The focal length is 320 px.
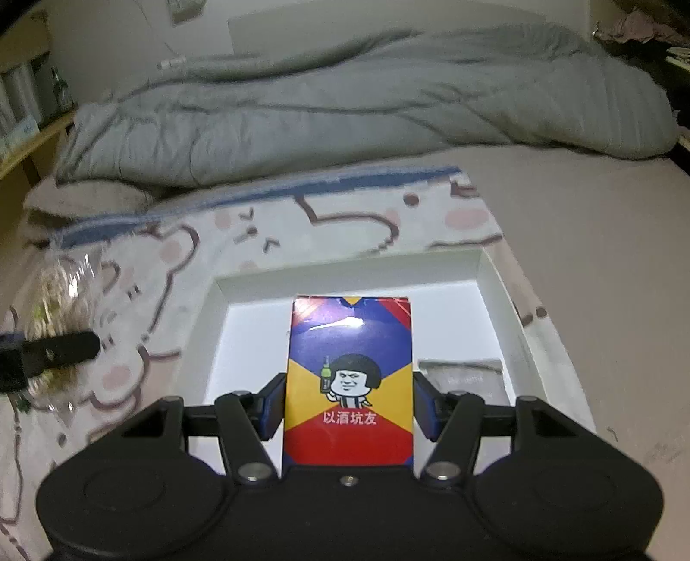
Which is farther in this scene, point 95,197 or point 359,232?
point 95,197

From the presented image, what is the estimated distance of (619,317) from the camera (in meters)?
0.301

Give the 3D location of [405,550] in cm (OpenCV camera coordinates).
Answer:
(0.8, 3.8, 3.7)

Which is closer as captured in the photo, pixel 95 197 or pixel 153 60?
pixel 95 197

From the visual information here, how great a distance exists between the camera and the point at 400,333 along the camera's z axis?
137mm

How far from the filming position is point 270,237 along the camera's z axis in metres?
0.455

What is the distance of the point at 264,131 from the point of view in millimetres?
603

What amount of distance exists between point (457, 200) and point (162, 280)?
18.38 inches

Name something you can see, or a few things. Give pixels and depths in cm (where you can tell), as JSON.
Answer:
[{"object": "bag", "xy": [61, 298]}, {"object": "grey packet", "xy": [470, 380], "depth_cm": 25.6}, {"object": "white open tray", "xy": [492, 276], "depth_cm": 31.2}]

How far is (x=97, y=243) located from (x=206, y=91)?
48.5 cm

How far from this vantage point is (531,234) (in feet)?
1.381

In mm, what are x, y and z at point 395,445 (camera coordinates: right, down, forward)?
(17, 57, 116)

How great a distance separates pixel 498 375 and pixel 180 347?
354 millimetres

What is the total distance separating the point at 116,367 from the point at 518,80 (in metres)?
0.970

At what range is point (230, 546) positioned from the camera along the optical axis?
3.6 centimetres

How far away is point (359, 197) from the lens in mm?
486

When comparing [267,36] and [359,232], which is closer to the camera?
[359,232]

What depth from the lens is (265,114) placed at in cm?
61.3
